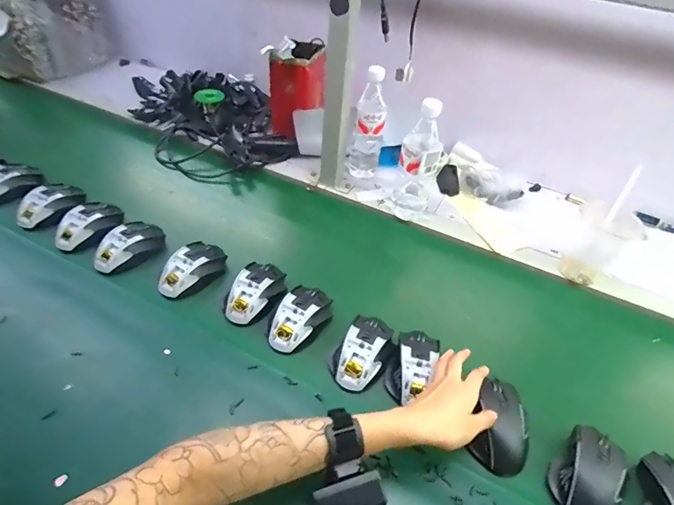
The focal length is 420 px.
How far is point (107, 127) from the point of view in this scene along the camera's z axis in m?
1.32

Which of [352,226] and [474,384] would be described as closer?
[474,384]

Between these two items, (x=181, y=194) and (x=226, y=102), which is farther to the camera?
(x=226, y=102)

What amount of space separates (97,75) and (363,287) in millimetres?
1039

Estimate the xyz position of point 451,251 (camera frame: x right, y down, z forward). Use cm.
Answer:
(21.8, -0.2, 80.7)

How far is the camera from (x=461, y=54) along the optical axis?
2.671 feet

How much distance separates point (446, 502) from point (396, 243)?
0.46 m

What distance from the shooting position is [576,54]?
788 mm

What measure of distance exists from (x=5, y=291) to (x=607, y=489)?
840 mm

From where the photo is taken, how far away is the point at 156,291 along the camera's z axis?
0.65 m

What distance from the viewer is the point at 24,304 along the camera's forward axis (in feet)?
2.03

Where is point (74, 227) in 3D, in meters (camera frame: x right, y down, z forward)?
(-0.439, -0.042, 0.706)

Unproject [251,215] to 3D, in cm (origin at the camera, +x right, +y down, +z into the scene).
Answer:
(-16.8, -7.3, 82.6)

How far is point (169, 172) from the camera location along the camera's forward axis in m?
0.90

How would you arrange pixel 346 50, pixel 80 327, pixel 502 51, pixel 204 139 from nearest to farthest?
pixel 80 327 → pixel 346 50 → pixel 502 51 → pixel 204 139

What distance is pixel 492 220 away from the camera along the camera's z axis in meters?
0.84

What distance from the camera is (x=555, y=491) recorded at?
0.48 meters

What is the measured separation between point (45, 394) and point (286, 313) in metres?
0.31

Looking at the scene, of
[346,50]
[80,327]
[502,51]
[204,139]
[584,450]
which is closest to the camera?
[584,450]

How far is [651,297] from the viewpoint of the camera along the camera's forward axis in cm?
71.2

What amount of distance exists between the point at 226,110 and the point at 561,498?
96.2 centimetres

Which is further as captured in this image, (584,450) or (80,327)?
(80,327)

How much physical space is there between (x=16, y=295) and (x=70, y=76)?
85.4 cm
